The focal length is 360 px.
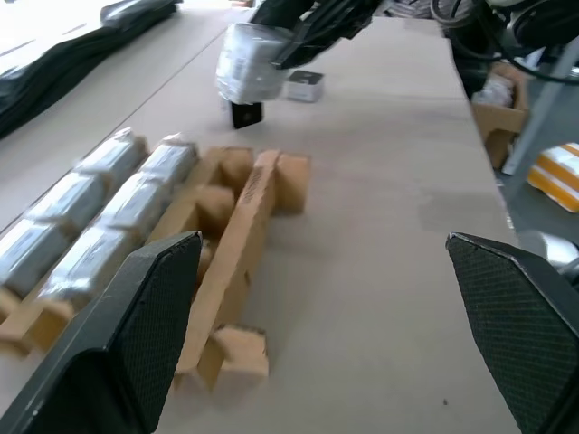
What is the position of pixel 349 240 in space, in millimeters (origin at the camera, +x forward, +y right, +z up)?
(260, 43, -15)

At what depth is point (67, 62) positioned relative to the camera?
423mm

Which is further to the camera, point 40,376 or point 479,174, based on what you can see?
point 479,174

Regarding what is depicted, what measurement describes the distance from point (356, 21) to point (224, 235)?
209 millimetres

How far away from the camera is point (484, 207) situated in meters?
0.290

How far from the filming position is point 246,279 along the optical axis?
217 millimetres

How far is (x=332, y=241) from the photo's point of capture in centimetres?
25.9

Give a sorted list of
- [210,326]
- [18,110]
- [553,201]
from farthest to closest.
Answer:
[553,201] → [18,110] → [210,326]

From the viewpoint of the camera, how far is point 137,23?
0.550 m

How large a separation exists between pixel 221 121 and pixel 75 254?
237 mm

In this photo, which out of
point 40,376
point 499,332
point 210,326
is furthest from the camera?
point 210,326

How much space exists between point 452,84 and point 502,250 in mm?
454

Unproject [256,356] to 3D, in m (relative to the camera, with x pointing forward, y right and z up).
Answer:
(0.179, -0.017, -0.068)

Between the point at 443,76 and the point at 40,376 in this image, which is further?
the point at 443,76

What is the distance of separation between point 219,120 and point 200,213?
0.176 meters

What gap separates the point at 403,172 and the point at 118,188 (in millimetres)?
235

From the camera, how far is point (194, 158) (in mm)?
268

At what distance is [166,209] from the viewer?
23.0cm

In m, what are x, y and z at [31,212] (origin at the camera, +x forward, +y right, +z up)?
(0.211, -0.155, 0.005)

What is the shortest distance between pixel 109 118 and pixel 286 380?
0.336 metres

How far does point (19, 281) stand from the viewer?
0.600 feet

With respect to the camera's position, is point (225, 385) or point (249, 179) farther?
point (249, 179)

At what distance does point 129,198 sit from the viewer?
0.219 m
